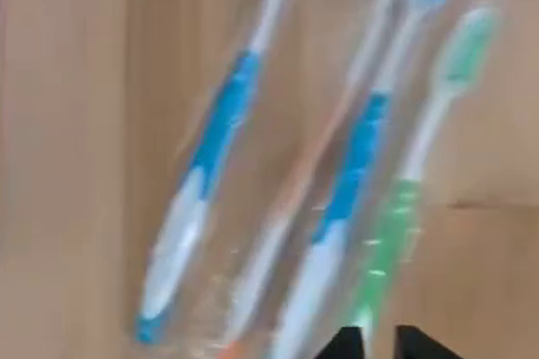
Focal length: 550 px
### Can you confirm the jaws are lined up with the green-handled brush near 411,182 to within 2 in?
yes

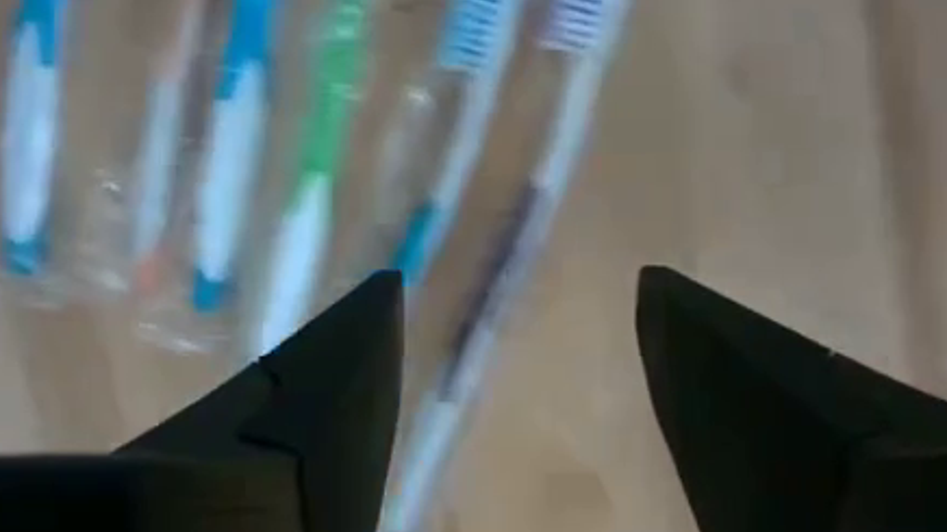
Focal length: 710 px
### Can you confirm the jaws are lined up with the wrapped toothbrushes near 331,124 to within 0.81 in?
no

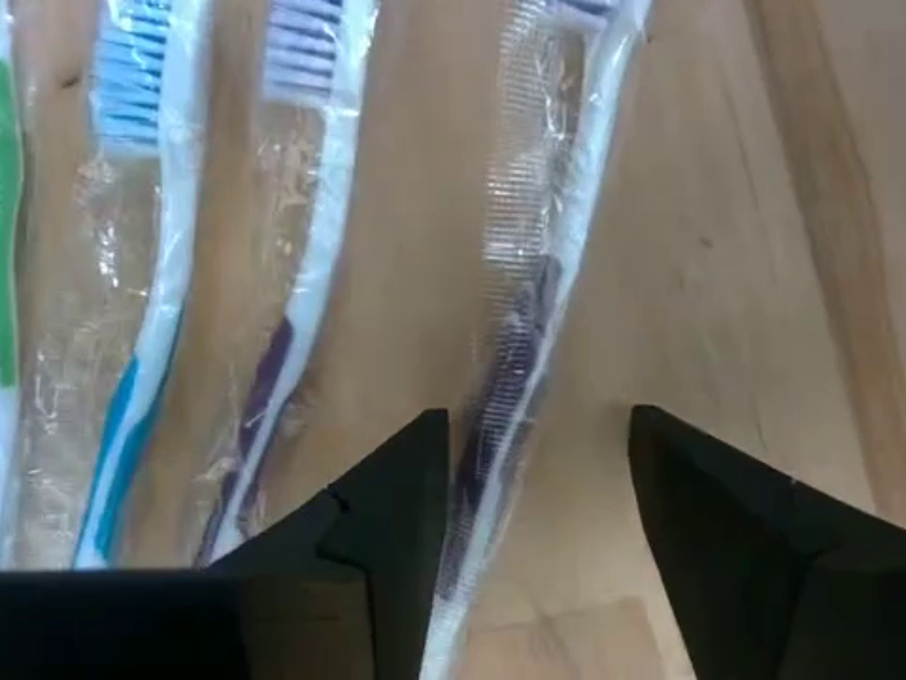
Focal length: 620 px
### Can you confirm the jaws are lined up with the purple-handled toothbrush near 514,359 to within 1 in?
yes

